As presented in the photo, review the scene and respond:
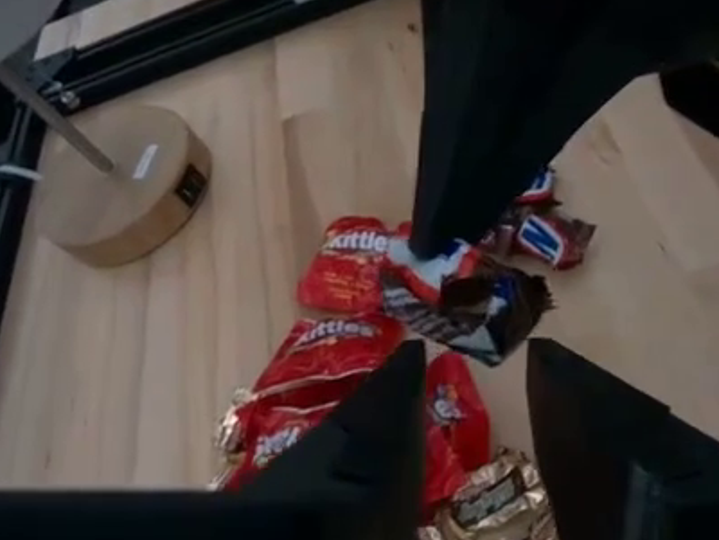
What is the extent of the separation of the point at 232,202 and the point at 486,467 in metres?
0.28

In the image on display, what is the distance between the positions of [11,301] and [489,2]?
49.1cm

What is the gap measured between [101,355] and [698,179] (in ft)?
1.37

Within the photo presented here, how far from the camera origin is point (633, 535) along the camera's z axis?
0.199ft

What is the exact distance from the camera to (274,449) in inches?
11.44

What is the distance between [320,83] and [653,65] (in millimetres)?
407

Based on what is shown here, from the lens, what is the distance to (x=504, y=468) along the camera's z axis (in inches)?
10.95

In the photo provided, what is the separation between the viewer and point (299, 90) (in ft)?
1.66

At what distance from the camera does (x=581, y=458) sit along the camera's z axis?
7.5cm

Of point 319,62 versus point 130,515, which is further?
point 319,62

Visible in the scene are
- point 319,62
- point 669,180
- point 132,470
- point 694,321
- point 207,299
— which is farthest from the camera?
point 319,62

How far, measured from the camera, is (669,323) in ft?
0.99

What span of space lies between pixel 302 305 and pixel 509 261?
0.14m

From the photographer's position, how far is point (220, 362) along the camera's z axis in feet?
1.28

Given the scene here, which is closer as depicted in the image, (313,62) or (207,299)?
(207,299)

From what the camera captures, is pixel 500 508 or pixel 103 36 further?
pixel 103 36

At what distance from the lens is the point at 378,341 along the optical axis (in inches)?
12.97

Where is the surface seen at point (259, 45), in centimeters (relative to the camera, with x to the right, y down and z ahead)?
(-9.3, -21.1, 55.8)

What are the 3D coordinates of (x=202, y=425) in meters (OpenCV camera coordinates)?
(-0.097, 0.097, 0.373)

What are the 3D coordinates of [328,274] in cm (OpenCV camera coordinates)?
(-1.9, 0.3, 38.0)

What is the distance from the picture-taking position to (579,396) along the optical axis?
7.6cm

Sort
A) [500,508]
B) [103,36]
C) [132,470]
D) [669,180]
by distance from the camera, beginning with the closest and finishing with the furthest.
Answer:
[500,508]
[669,180]
[132,470]
[103,36]

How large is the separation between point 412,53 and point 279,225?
0.19 m
